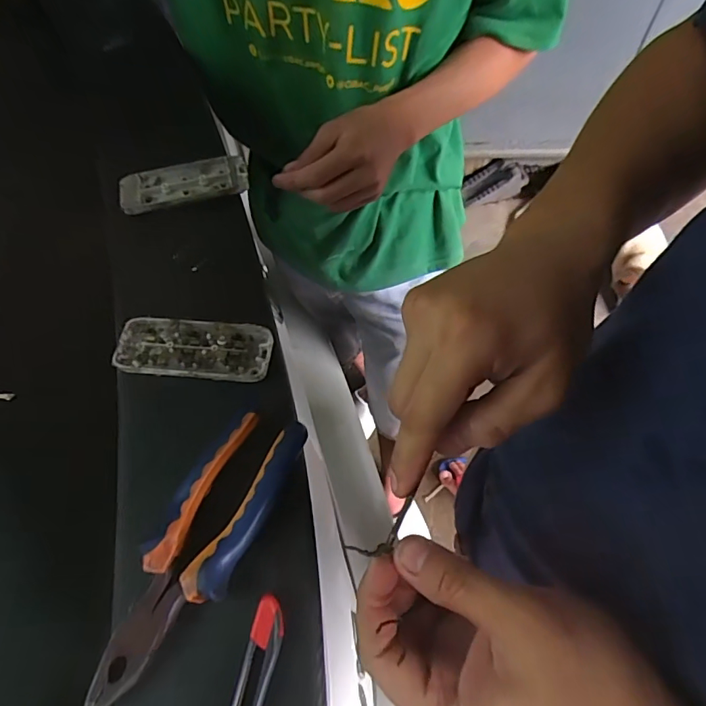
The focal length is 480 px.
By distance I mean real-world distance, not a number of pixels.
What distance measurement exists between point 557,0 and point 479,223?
1.388 m

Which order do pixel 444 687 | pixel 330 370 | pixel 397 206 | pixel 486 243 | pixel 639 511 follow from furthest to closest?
pixel 486 243
pixel 330 370
pixel 397 206
pixel 639 511
pixel 444 687

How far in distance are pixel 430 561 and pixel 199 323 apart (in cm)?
23.4

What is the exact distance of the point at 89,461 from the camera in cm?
57.7

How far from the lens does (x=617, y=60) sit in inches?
58.73

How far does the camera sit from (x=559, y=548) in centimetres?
28.4

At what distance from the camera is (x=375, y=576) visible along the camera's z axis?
0.230 meters

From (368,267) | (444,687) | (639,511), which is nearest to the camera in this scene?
(444,687)

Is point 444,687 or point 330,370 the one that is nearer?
point 444,687

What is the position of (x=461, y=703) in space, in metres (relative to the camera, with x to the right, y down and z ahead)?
(0.046, 0.148, 0.203)

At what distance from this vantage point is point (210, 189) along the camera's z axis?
1.427 ft

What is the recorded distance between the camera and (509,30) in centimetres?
50.9

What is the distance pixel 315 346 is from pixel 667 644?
749 mm

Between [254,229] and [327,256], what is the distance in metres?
0.139

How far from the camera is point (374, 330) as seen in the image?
84.4 centimetres

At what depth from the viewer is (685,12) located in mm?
1404

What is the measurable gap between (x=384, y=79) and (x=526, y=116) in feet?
4.414

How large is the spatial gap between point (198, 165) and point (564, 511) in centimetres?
41.1

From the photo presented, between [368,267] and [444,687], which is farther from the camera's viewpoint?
[368,267]

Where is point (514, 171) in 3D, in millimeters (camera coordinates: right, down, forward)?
(635, -713, 1890)

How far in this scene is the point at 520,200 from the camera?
1903 millimetres

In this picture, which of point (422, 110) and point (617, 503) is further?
point (422, 110)

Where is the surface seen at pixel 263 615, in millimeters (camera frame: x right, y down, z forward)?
(-50, 147, 269)
